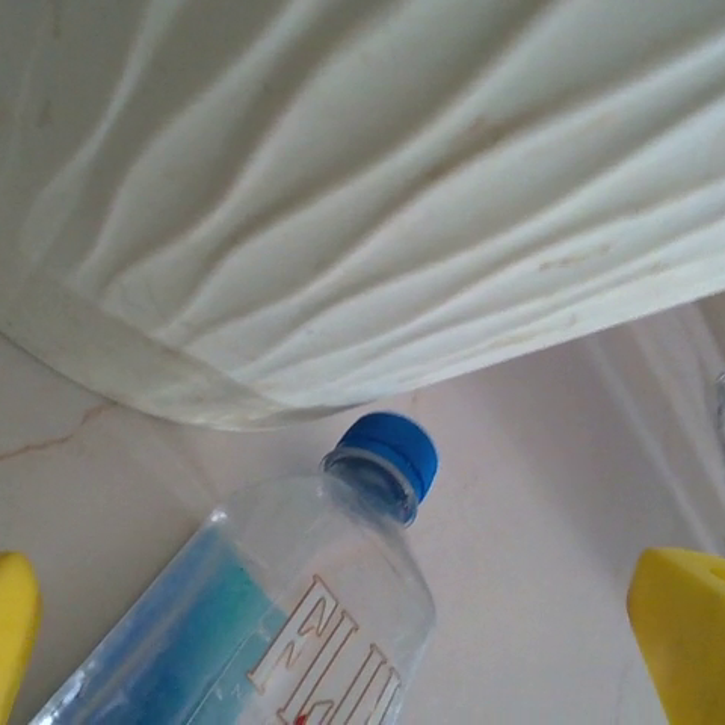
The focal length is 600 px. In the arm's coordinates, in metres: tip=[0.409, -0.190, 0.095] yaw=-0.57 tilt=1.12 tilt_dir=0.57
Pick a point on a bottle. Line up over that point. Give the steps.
Bottle: at (289, 615)
Spot straight below the gripper: (230, 602)
Error right in the image ≈ 0.010 m
Error up in the image ≈ -0.002 m
Image right, in the arm's axes = (cos(yaw), sin(yaw)) = (cos(-0.57), sin(-0.57)) = (0.842, -0.540)
Image up, in the arm's axes = (-sin(yaw), cos(yaw)) = (0.540, 0.842)
Move = error right × image right + error up × image up = 0.010 × (0.842, -0.540) + (-0.002) × (0.540, 0.842) = (0.007, -0.007) m
Goal = tip + move = (0.409, -0.190) + (0.007, -0.007) = (0.416, -0.197) m
Distance to move = √(0.007² + (-0.007)²) = 0.010 m
Lined up already (within 0.02 m)? 0.010 < 0.02, so yes
